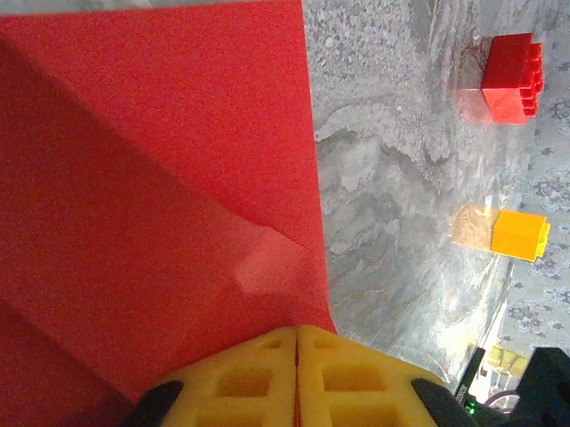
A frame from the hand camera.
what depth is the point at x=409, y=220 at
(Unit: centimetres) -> About 15.5 centimetres from the camera.
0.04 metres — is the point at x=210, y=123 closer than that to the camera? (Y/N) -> N
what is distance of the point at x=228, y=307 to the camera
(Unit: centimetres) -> It's about 7.3 centimetres away.
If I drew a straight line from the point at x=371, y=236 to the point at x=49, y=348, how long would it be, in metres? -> 0.103 metres
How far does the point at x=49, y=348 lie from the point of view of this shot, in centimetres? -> The point at x=49, y=348 sits about 5.1 centimetres away.
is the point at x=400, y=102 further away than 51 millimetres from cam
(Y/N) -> Y
